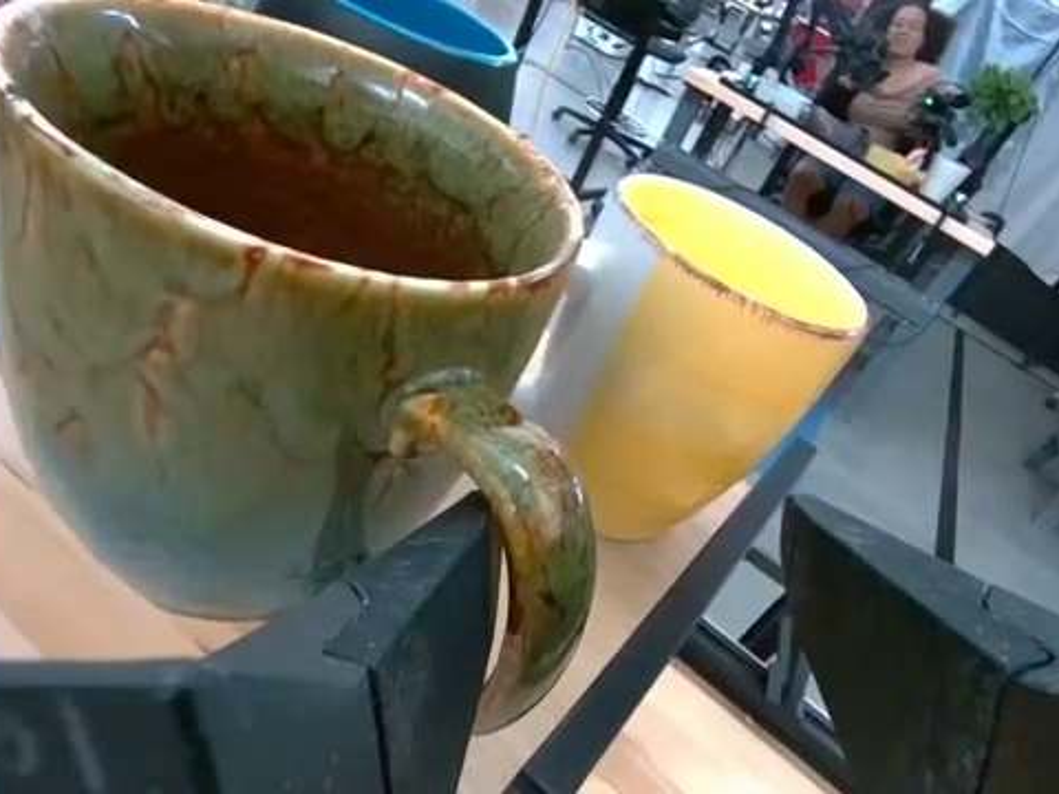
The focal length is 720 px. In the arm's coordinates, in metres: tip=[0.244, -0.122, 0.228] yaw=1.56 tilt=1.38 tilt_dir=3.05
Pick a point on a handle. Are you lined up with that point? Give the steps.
Handle: pixel (453, 417)
Spot straight below the gripper: (515, 752)
Gap right in the image ≈ -0.034 m
Gap up in the image ≈ 0.002 m
Image right, in the arm's axes = (cos(yaw), sin(yaw)) = (cos(1.56), sin(1.56)) = (0.011, 1.000)
Image up, in the arm's axes = (-sin(yaw), cos(yaw)) = (-1.000, 0.011)
Move = gap right * image right + gap up * image up = -0.034 * (0.011, 1.000) + 0.002 * (-1.000, 0.011) = (-0.002, -0.034) m
Goal = tip + move = (0.244, -0.122) + (-0.002, -0.034) = (0.242, -0.156) m
Distance to move = sqrt((-0.002)^2 + (-0.034)^2) = 0.034 m
Lined up (within 0.02 m)? 0.034 >= 0.02, so no
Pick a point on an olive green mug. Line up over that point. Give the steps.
Olive green mug: pixel (175, 318)
Spot straight below the gripper: (515, 752)
Gap right in the image ≈ -0.072 m
Gap up in the image ≈ 0.003 m
Image right, in the arm's axes = (cos(yaw), sin(yaw)) = (cos(1.56), sin(1.56)) = (0.011, 1.000)
Image up, in the arm's axes = (-sin(yaw), cos(yaw)) = (-1.000, 0.011)
Move = gap right * image right + gap up * image up = -0.072 * (0.011, 1.000) + 0.003 * (-1.000, 0.011) = (-0.004, -0.072) m
Goal = tip + move = (0.244, -0.122) + (-0.004, -0.072) = (0.240, -0.194) m
Distance to move = sqrt((-0.004)^2 + (-0.072)^2) = 0.072 m
Lined up already (within 0.02 m)? 0.072 >= 0.02, so no
